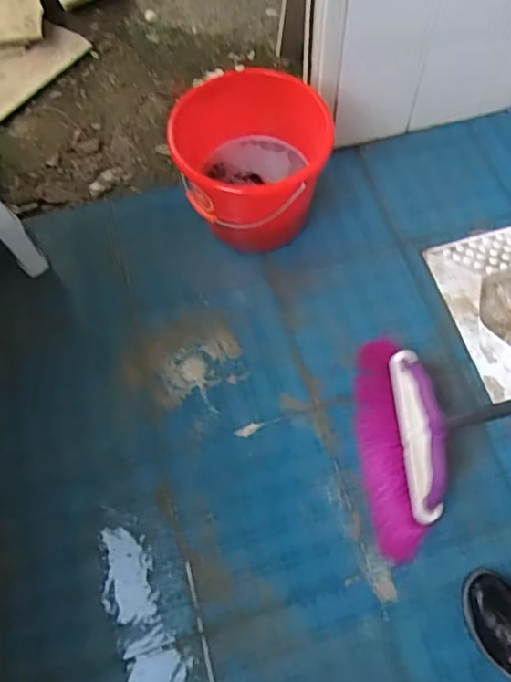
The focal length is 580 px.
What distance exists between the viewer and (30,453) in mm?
1117

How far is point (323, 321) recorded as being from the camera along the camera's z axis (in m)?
1.163

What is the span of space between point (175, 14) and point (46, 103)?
43.2 centimetres

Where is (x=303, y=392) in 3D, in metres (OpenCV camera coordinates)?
(0.094, 0.095, 1.116)

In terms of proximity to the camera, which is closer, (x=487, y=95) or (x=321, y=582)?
(x=321, y=582)

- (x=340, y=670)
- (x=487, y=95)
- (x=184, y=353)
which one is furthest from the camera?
(x=487, y=95)

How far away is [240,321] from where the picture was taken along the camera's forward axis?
117.2cm

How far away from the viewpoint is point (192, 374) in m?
1.138

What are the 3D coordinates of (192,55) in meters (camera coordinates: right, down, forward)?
(-0.162, -0.743, 1.452)

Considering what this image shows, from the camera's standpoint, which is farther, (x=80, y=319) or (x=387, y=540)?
(x=80, y=319)

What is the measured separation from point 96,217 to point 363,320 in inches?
24.99

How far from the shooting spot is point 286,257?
3.982 feet

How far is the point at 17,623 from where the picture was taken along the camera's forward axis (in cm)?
100.4

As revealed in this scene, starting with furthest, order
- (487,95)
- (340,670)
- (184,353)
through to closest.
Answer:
(487,95) > (184,353) > (340,670)

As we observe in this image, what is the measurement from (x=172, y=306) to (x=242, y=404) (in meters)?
0.253

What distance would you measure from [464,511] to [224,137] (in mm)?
845

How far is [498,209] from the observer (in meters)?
1.238

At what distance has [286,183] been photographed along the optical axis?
0.989 metres

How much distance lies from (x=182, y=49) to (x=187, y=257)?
2.083 feet

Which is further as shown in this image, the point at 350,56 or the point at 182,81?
the point at 182,81

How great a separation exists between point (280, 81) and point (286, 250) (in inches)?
13.42

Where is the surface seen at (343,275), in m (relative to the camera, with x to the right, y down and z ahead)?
(0.186, -0.139, 1.191)

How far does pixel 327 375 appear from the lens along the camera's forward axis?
1124 millimetres
